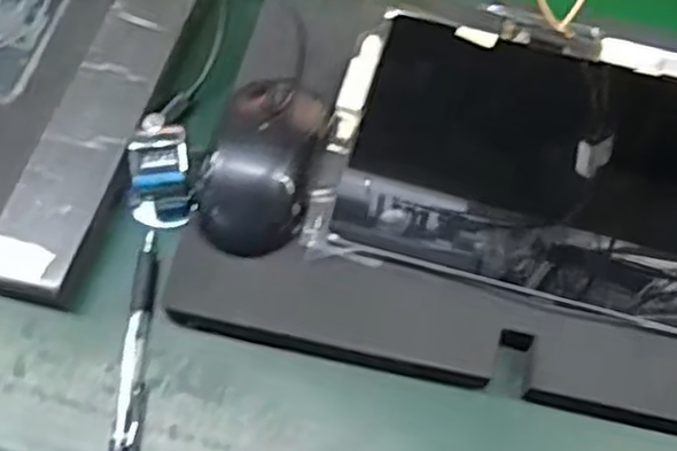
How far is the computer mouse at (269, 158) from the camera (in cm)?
45.8
